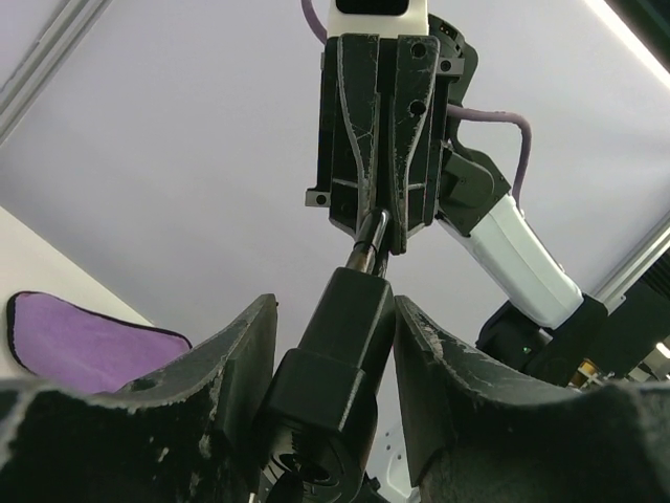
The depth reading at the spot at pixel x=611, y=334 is 88 centimetres.
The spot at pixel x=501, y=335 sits 48 centimetres from the camera.
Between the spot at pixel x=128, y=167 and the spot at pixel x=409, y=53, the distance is 67 centimetres.
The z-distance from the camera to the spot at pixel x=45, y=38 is 67 centimetres.
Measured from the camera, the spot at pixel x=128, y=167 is 72 centimetres away.
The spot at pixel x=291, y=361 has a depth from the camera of 11 centimetres.
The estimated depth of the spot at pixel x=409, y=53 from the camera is 20 centimetres.
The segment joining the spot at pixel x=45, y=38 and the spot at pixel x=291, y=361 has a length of 82 centimetres.
